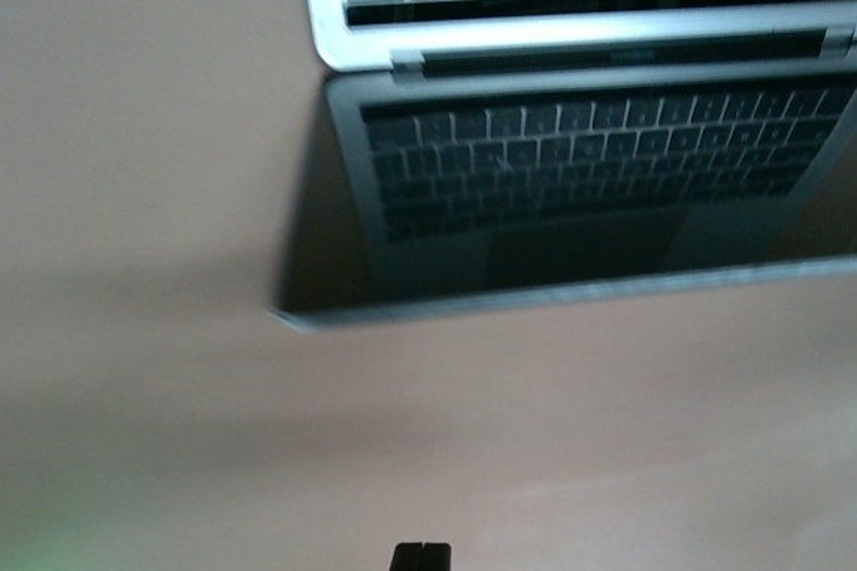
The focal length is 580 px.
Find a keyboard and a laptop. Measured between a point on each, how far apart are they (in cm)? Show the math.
Keyboard: pixel (460, 168), depth ≈ 18.1 cm
Laptop: pixel (496, 178), depth ≈ 17.5 cm
Difference across the image ≈ 1.2 cm
Depth difference = 18.1 - 17.5 = 0.6 cm
Distance = sqrt(difference across the image^2 + depth difference^2) = sqrt(1.2^2 + 0.6^2) = 1.3 cm
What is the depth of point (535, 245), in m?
0.140
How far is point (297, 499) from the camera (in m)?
0.383
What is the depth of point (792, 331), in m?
0.376
